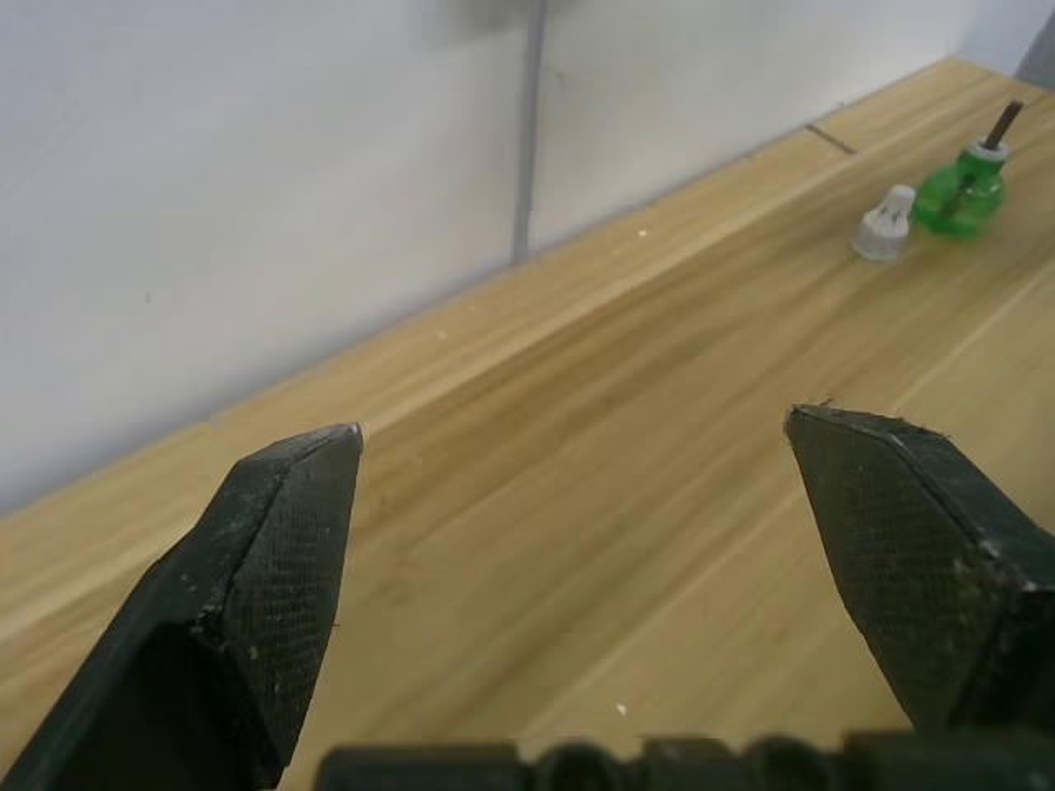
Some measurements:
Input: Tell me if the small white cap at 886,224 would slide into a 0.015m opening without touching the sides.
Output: no
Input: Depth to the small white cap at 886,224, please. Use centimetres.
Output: It's roughly 38.5cm from the lens.
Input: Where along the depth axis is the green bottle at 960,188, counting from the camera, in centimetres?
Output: Somewhere near 39.7cm.
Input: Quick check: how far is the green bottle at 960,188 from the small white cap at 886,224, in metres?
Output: It's about 0.060m.
